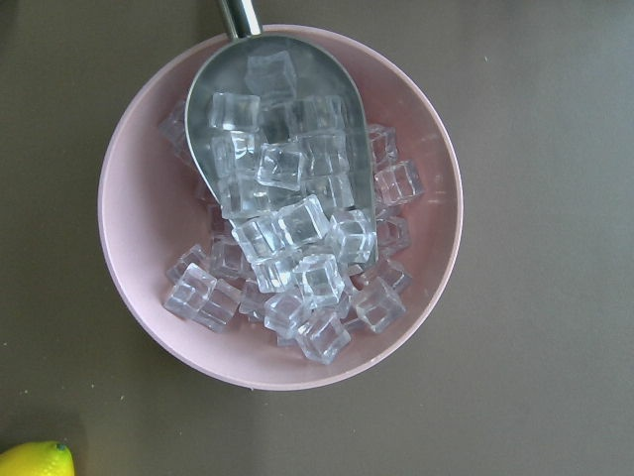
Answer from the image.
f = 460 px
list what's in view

A pink bowl, clear ice-like cubes, a metal scoop and part of a yellow lemon-like fruit on a grey-brown surface.

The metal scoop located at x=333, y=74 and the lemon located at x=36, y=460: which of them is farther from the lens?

the lemon

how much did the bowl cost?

Can't tell from a photo.

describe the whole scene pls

Seen from above, a round pink bowl sits on a plain grey-brown surface with clear cubes inside. A metal scoop rests in the bowl with its handle over the rim, and it's loaded with cubes too. Part of a yellow fruit that looks like a lemon shows at the bottom left corner.

